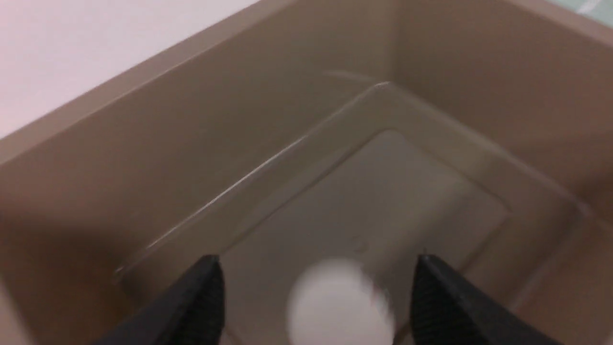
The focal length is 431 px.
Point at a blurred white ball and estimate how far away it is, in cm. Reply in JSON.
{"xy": [337, 302], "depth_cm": 23.0}
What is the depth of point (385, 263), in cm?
24.2
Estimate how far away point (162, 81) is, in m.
0.201
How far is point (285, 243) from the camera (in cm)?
25.1
